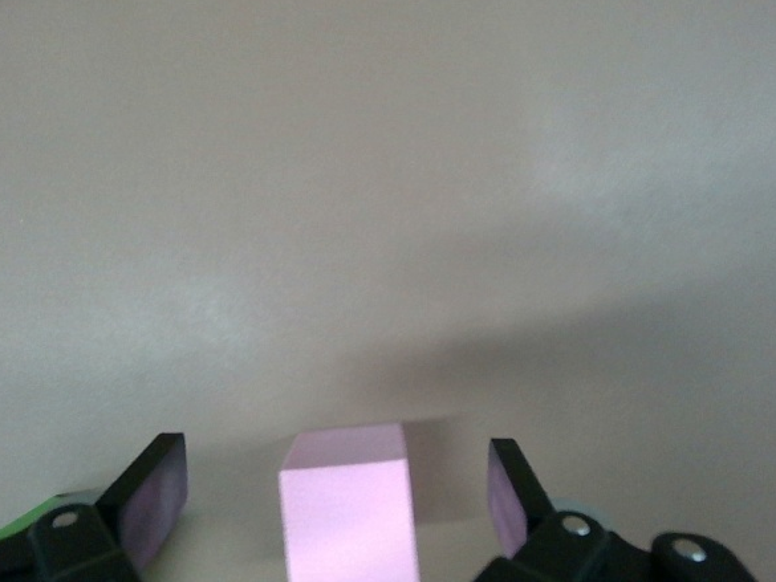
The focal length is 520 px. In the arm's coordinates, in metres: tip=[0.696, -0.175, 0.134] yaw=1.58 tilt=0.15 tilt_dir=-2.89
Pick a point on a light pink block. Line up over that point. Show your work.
Light pink block: pixel (346, 529)
Going straight down, the gripper lands at: (362, 389)
Gap right in the picture: about -0.005 m
Gap up in the picture: about -0.053 m
Picture right, in the arm's axes = (cos(yaw), sin(yaw)) = (cos(1.58), sin(1.58)) = (-0.009, 1.000)
Picture up, in the arm's axes = (-sin(yaw), cos(yaw)) = (-1.000, -0.009)
Move = gap right * picture right + gap up * picture up = -0.005 * (-0.009, 1.000) + (-0.053) * (-1.000, -0.009) = (0.053, -0.005) m
Goal = tip + move = (0.696, -0.175) + (0.053, -0.005) = (0.749, -0.180) m
Length of the move = sqrt(0.053^2 + (-0.005)^2) = 0.053 m
Already lined up (within 0.02 m)? 0.053 >= 0.02, so no
